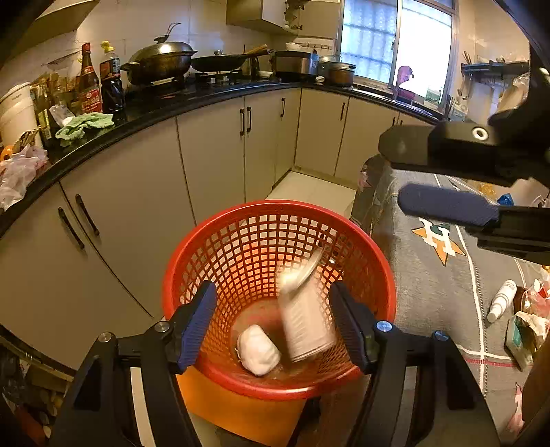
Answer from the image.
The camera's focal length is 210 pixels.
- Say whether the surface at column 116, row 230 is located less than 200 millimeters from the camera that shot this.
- no
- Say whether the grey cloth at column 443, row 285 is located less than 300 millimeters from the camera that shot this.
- yes
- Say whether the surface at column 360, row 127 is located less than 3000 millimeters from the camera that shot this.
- yes
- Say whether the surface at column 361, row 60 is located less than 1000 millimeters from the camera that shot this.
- no
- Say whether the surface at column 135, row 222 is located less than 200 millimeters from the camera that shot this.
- no
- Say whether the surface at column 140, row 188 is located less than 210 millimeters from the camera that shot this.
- no
